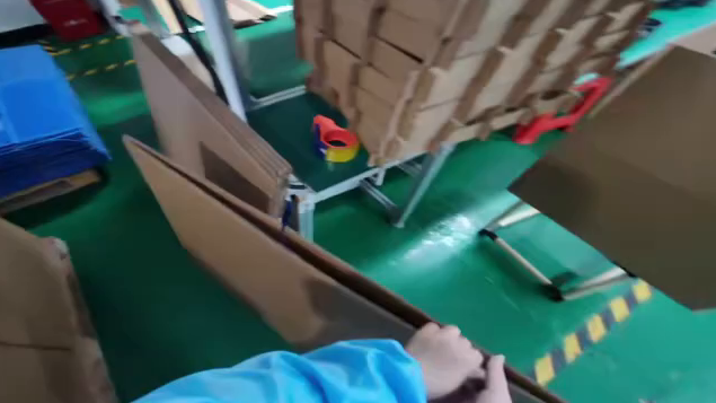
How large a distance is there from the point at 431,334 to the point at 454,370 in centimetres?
5.3

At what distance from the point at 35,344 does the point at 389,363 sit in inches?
40.78

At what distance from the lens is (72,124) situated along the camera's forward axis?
1259mm

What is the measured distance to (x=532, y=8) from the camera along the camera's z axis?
1.611ft

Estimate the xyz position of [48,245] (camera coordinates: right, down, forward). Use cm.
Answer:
(-126.3, 24.4, 130.7)

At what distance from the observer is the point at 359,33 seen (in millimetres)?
563

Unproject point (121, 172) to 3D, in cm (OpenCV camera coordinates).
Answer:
(-121.3, -19.6, 167.3)

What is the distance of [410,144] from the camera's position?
69.7 cm

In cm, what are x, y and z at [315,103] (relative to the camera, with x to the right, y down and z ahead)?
(-12.6, -37.8, 102.0)

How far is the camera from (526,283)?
1493 millimetres

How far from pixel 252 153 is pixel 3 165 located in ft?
4.46

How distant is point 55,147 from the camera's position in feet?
4.31

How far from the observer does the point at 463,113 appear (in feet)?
2.29

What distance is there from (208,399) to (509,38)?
0.66 meters

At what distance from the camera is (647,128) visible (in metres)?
0.91

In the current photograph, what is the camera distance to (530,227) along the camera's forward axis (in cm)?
164.3
